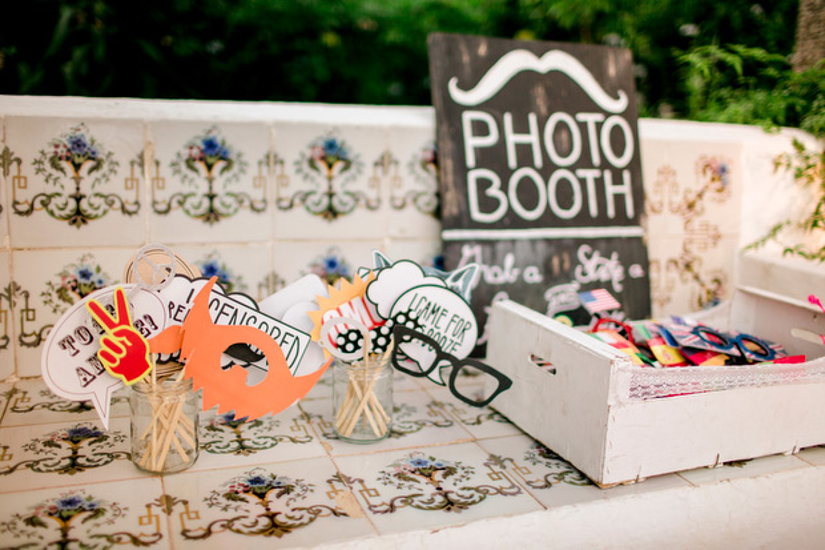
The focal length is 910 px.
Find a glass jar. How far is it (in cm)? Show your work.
Location: (164, 425)
Endpoints: (164, 381), (164, 473)
Size in the image = 473 - 381 = 92 px
True size ≈ 9.8 cm
Distance = focal length · true size / size in the image = 910 · 9.8 / 92 = 96.9 cm
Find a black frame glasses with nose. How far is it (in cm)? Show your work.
Location: (439, 360)
Endpoints: (393, 336), (500, 392)
Size in the image = √((500 - 393)² + (392 - 336)²) = 121 px
True size ≈ 14.0 cm
Distance = focal length · true size / size in the image = 910 · 14.0 / 121 = 105.3 cm
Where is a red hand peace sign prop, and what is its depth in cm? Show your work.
Location: (121, 341)
Endpoints: (115, 290), (135, 381)
Size in the image = √((135 - 115)² + (381 - 290)²) = 93 px
True size ≈ 9.3 cm
Distance = focal length · true size / size in the image = 910 · 9.3 / 93 = 91.0 cm
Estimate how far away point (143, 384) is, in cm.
94.6
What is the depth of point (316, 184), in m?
1.299
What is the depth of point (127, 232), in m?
1.221
